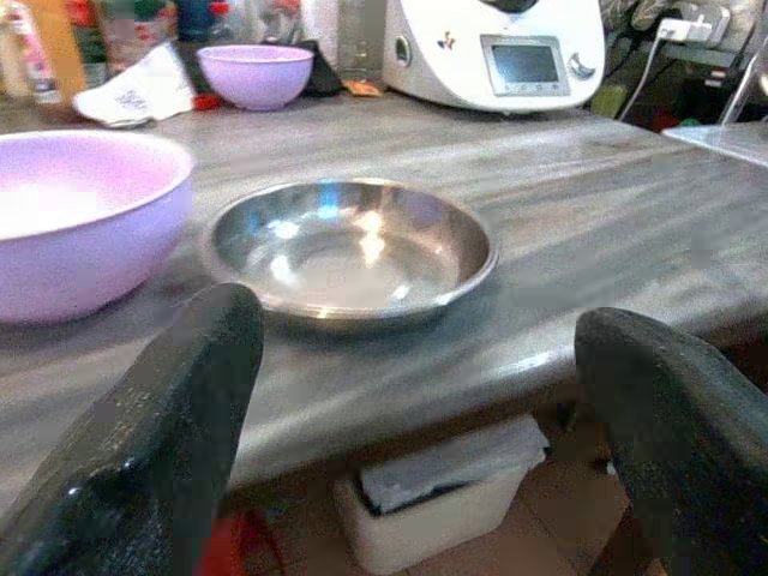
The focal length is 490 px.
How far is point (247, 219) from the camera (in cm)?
29.0
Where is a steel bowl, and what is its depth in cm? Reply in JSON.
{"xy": [337, 255], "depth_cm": 30.2}
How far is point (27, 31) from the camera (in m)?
0.468
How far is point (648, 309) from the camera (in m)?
0.286
